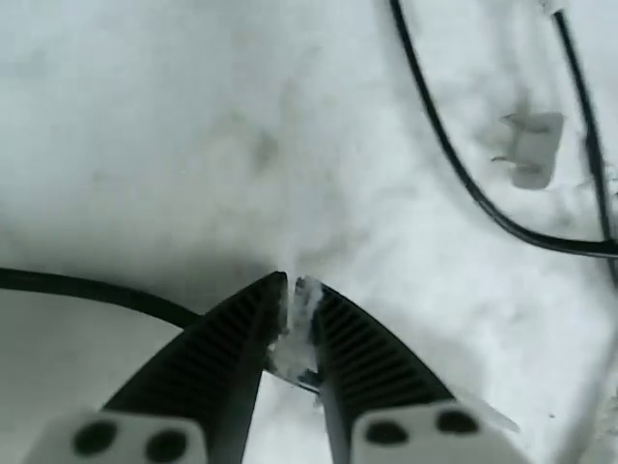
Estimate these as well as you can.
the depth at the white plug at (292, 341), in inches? Around 4.7 in.
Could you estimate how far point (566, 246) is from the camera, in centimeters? Around 13.7 cm.
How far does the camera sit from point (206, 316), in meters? Around 0.110 m.
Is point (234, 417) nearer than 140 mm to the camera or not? Yes.
